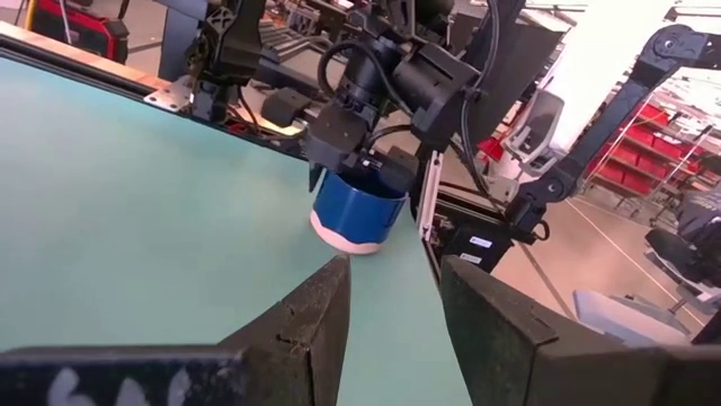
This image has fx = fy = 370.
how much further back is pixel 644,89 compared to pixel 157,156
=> 100 millimeters
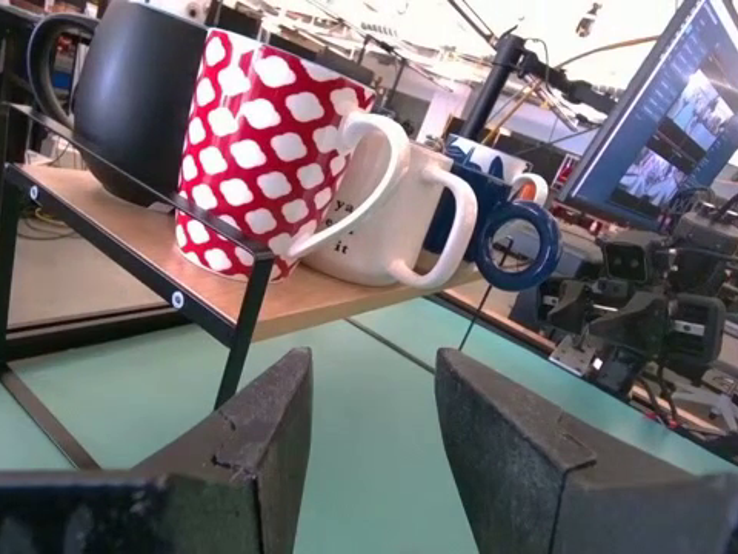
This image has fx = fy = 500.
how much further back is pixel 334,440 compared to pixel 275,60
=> 204 millimeters
